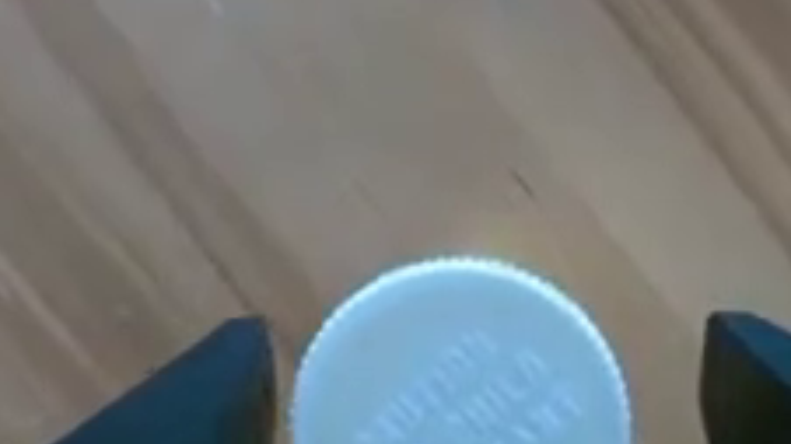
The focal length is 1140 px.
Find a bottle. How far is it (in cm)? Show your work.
Location: (467, 424)
Edge pixels: (292, 431), (631, 431)
Size in the image = 631 - 292 = 339 px
Actual size: about 2.6 cm
Depth = focal length * actual size / size in the image = 1140 * 2.6 / 339 = 8.7 cm
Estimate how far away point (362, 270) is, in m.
0.150
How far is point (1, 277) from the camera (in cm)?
15.4
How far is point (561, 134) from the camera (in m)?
0.149
